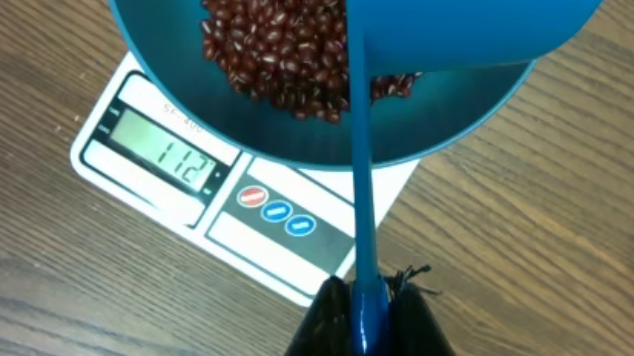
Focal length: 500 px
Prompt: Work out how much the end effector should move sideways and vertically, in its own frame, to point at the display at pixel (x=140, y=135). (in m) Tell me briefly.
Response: The gripper should go 0.123 meters left and 0.037 meters down.

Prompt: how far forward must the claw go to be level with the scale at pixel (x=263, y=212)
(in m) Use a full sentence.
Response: The forward offset of the scale from the gripper's fingertips along the gripper's axis is 0.142 meters.

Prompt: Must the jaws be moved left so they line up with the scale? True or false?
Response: true

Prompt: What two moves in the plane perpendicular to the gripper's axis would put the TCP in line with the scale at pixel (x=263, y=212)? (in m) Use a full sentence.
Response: It's 0.063 meters left and 0.076 meters down in the gripper's frame.

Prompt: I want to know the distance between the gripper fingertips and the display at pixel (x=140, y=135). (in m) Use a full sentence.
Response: From the end effector fingertips to the display at pixel (x=140, y=135) it is 0.199 meters.

